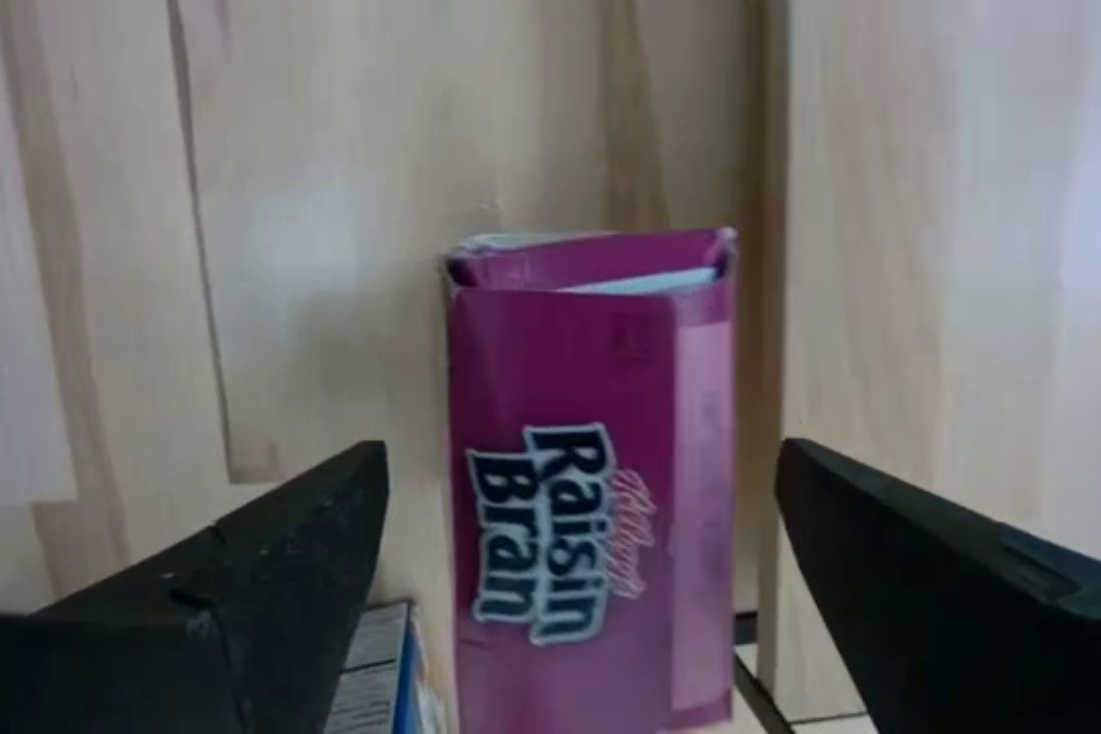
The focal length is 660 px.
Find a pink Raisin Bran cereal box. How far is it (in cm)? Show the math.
Position in the image: (592, 376)
Edge pixels: (453, 488), (730, 480)
Size in the image = sqrt((730 - 453)**2 + (488 - 480)**2) = 277 px
Actual size ~ 3.7 cm
Depth = focal length * actual size / size in the image = 660 * 3.7 / 277 = 8.8 cm
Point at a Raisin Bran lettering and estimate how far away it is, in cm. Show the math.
Position in the image: (543, 490)
Edge pixels: (481, 538), (609, 533)
Size in the image = sqrt((609 - 481)**2 + (538 - 533)**2) = 128 px
Actual size ~ 1.7 cm
Depth = focal length * actual size / size in the image = 660 * 1.7 / 128 = 8.8 cm
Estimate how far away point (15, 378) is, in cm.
18.9
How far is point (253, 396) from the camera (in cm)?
19.8
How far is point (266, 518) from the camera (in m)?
0.076
